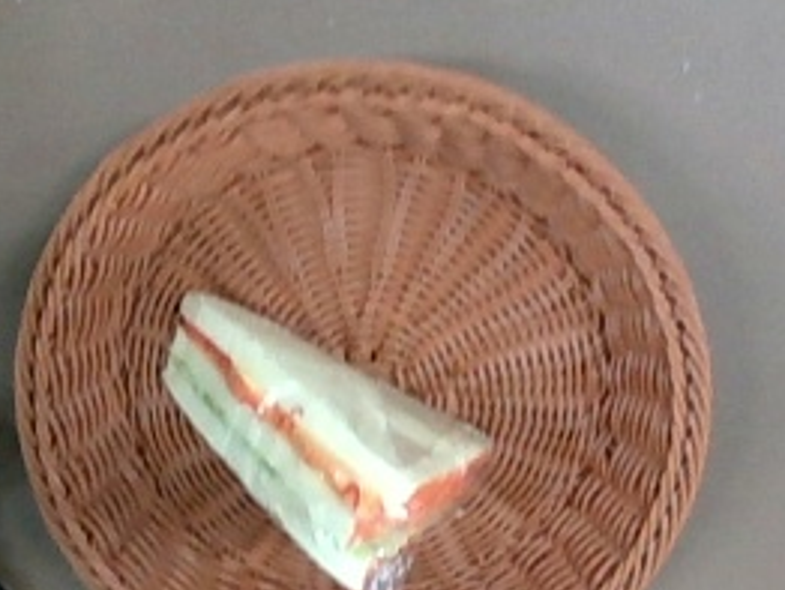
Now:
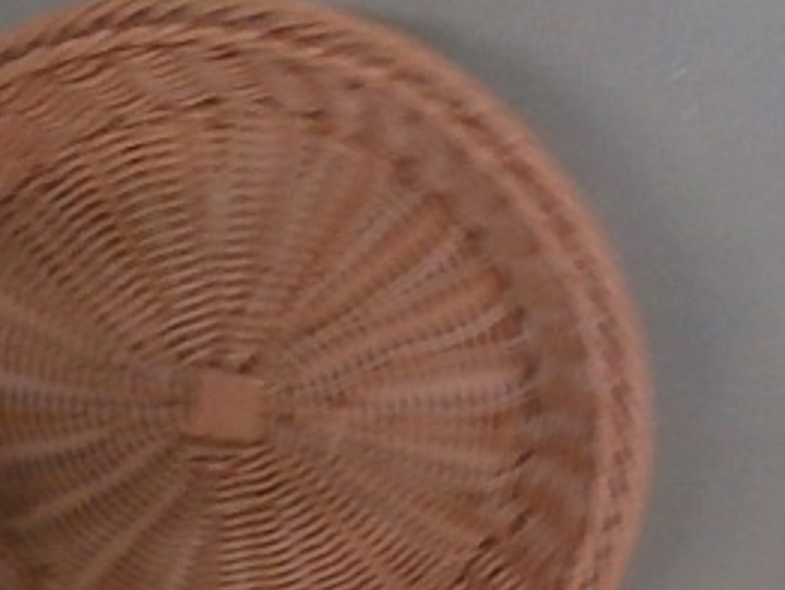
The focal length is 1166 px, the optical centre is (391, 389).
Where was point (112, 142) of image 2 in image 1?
[239, 193]
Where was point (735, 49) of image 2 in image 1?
[729, 40]
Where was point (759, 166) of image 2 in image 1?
[762, 129]
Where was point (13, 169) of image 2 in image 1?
[163, 228]
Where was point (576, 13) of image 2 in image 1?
[597, 31]
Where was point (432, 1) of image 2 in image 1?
[480, 40]
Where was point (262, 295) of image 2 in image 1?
[375, 297]
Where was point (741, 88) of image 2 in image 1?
[738, 70]
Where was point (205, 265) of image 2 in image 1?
[326, 280]
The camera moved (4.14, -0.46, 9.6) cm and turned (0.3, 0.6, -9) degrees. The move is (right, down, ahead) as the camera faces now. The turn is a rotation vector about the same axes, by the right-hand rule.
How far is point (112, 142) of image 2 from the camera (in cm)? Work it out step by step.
Same point in image 1: (239, 193)
Lens distortion: small
With the camera's turn undone = (239, 193) rotated by (-0.3, -0.6, 9) degrees = (259, 177)
Parallax in x = 259 - 112 = 147 px
Pixels from centre = 259 - 391 = -132 px
Depth = (focal length · move right - pixels from centre · move ahead) / parallax = (1166 · 4.14 - (-132) · 9.6) / 147 = (4827.24 - (-1267.2)) / 147 = 6094.44 / 147 = 41.5 cm
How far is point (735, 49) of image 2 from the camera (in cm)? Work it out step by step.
Same point in image 1: (729, 40)
Lens distortion: small
With the camera's turn undone = (729, 40) rotated by (-0.3, -0.6, 9) degrees = (765, 104)
Parallax in y = 104 - 49 = 55 px
Pixels from centre = 104 - 389 = -285 px
Depth = (focal length · move down - pixels from centre · move ahead) / parallax = (1166 · (-0.46) - (-285) · 9.6) / 55 = (-536.36 - (-2736)) / 55 = 2199.64 / 55 = 40.0 cm
